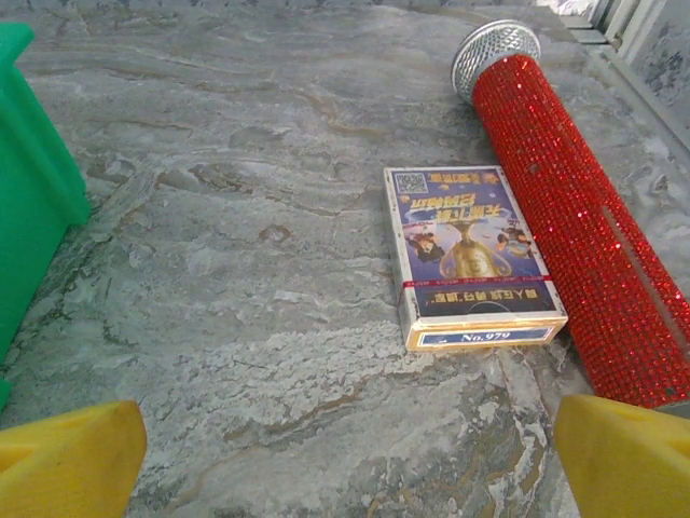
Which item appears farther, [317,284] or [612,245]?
[317,284]

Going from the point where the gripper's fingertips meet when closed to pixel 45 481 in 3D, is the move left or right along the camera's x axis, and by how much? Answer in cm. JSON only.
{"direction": "left", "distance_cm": 4.8}

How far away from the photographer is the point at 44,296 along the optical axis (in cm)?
17.9

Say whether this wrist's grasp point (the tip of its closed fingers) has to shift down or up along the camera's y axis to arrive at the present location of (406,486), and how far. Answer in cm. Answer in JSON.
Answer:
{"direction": "down", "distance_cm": 3.9}

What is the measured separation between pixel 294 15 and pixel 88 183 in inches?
9.04

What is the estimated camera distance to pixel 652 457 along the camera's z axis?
0.215 ft

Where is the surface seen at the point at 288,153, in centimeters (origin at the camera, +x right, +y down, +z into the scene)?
(-3.3, -6.0, 24.0)

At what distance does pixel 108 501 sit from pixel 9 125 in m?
0.142

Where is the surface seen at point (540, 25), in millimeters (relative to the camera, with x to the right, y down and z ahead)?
(163, -197, 351)

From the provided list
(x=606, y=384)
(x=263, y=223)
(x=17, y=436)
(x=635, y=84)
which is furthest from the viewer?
(x=635, y=84)

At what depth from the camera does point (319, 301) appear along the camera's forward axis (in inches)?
7.10

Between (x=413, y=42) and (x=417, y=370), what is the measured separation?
0.269 metres

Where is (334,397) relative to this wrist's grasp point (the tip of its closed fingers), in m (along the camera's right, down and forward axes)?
(-0.005, 0.016, 0.062)

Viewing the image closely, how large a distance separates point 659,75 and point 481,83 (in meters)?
0.256

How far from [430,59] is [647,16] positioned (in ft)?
0.752

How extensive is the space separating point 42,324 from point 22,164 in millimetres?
64

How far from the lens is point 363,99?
0.276 metres

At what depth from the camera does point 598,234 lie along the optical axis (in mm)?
157

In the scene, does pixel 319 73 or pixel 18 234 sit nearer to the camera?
pixel 18 234

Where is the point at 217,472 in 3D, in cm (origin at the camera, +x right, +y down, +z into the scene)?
(-4.3, 7.1, 13.9)

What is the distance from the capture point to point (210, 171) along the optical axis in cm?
23.0

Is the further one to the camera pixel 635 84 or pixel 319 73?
pixel 635 84

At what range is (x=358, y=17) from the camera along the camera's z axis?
1.153 feet

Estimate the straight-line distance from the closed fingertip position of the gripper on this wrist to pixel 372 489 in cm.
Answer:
5.9

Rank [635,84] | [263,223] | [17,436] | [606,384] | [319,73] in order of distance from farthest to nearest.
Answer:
[635,84] → [319,73] → [263,223] → [606,384] → [17,436]

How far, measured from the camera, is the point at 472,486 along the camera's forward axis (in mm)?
138

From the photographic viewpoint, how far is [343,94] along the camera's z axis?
279mm
